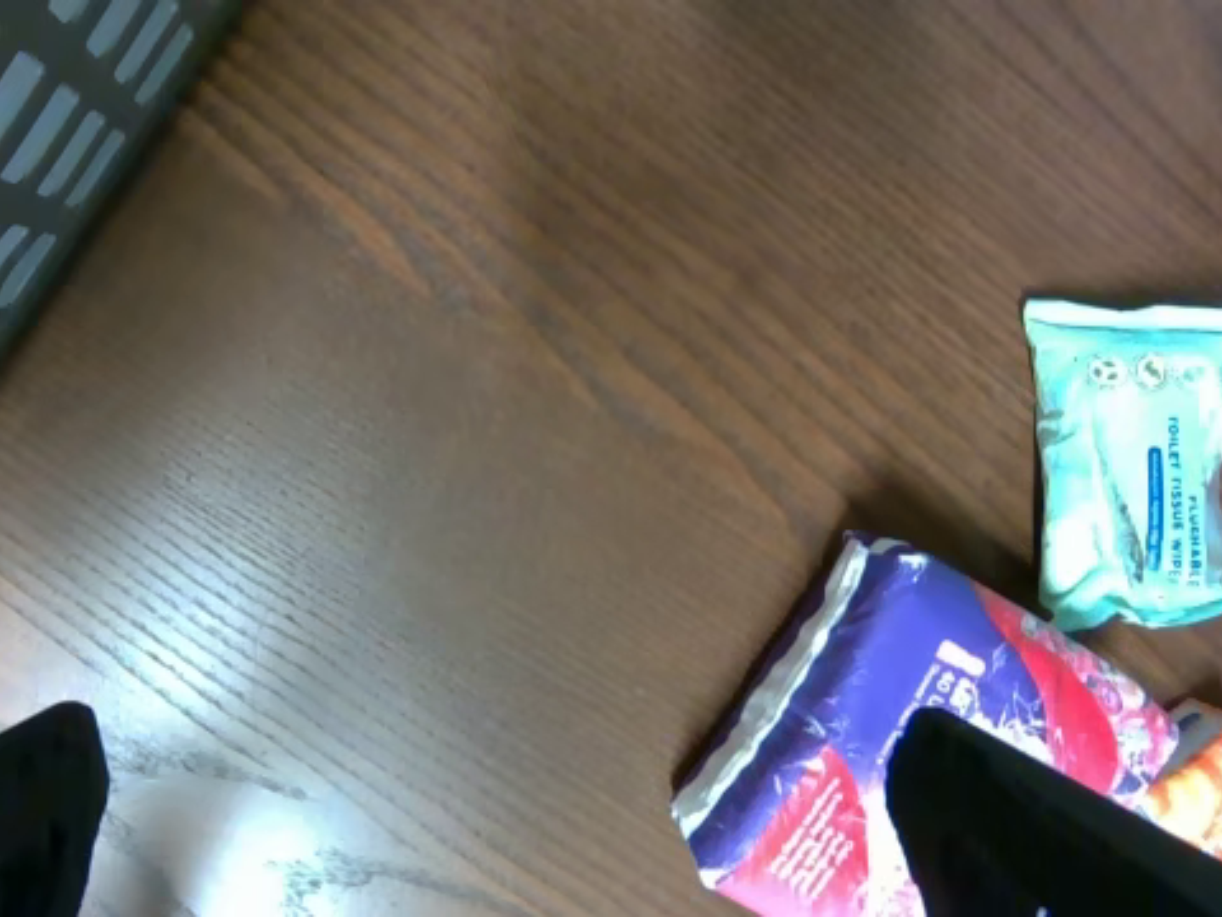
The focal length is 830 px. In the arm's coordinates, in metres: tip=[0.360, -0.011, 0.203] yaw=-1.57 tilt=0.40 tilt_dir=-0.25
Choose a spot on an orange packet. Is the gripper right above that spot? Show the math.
Orange packet: pixel (1213, 801)
Where the gripper would land: (429, 511)
Gap right in the picture ≈ 0.292 m
Gap up in the picture ≈ -0.105 m
Picture right, in the arm's axes = (cos(yaw), sin(yaw)) = (cos(-1.57), sin(-1.57)) = (0.001, -1.000)
Picture up, in the arm's axes = (-sin(yaw), cos(yaw)) = (1.000, 0.001)
Move = gap right · picture right + gap up · picture up = 0.292 · (0.001, -1.000) + (-0.105) · (1.000, 0.001) = (-0.105, -0.292) m
Goal = tip + move = (0.360, -0.011) + (-0.105, -0.292) = (0.255, -0.303) m
Length of the move = √((-0.105)² + (-0.292)²) = 0.310 m
Lined up (within 0.02 m)? 0.310 ≥ 0.02, so no
